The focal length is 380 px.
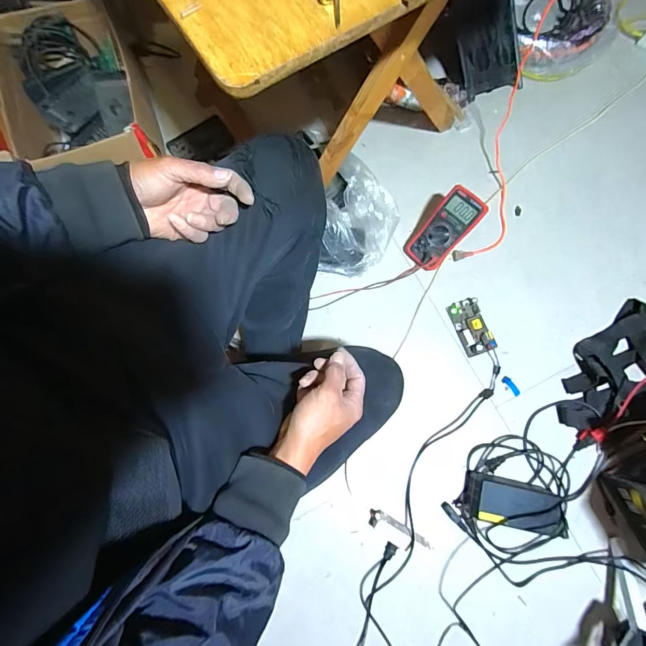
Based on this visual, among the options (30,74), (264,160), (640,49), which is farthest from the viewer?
(640,49)

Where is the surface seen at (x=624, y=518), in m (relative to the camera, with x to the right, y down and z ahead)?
(0.612, 0.396, 0.772)

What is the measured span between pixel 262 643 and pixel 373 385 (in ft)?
1.999

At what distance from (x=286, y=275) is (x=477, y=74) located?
0.783m

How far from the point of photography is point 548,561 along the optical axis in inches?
30.49

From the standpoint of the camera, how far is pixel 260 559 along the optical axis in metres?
0.348

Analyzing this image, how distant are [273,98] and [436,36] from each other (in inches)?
17.86

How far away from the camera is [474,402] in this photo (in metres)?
0.840

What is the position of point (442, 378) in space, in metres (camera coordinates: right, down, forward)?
(0.268, 0.124, 0.853)

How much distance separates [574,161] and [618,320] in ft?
1.387

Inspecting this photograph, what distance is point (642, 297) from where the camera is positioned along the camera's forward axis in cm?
87.0

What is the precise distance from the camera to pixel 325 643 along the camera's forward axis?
2.459ft

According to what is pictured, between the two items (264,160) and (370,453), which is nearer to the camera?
(264,160)

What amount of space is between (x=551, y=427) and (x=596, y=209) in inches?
21.97

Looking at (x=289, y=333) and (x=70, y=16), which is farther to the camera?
(x=70, y=16)

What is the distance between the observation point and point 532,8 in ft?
3.404

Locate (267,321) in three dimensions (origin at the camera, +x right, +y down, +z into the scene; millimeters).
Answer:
(-92, -2, 636)

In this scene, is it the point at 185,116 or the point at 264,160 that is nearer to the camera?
the point at 264,160

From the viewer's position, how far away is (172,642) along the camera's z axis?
29.6 centimetres

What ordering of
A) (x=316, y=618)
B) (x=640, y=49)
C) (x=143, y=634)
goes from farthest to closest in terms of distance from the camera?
(x=640, y=49)
(x=316, y=618)
(x=143, y=634)

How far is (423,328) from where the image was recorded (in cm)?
87.2

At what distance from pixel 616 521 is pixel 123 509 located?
0.924 metres

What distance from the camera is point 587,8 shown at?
993mm
